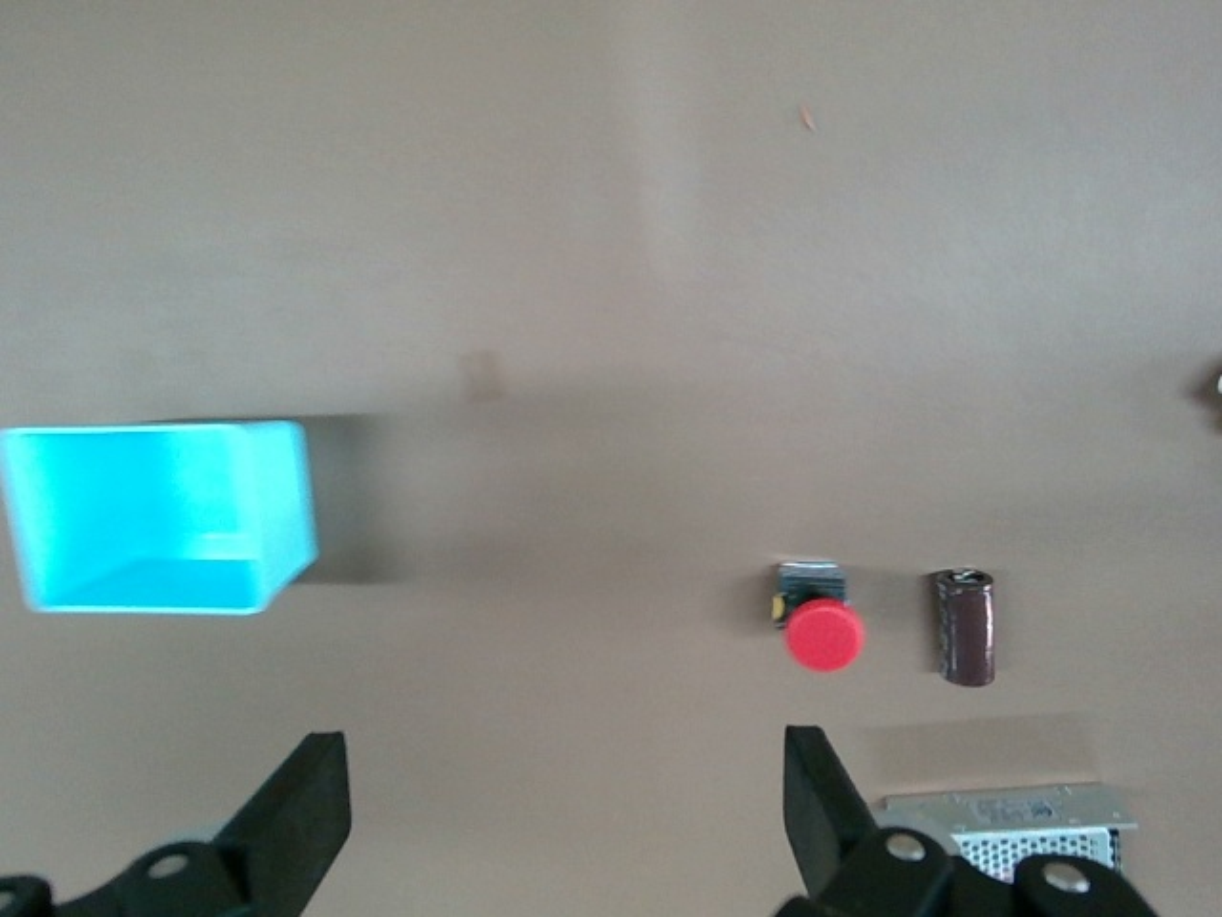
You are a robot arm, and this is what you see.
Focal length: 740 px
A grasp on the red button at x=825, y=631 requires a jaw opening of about 1.5 inches.
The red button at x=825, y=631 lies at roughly 14.6 inches from the camera.
